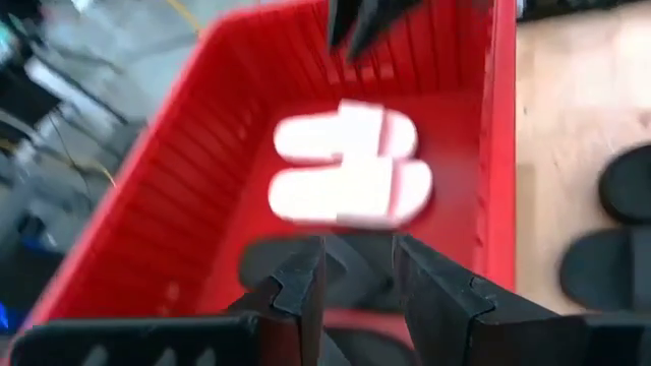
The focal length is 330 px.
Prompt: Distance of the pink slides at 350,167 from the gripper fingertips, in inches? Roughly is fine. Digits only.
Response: 15

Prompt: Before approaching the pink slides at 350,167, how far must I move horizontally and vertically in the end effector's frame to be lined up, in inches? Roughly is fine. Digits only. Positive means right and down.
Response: [1, 3]

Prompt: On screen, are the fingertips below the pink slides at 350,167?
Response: yes

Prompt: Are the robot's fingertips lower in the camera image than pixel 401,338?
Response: no

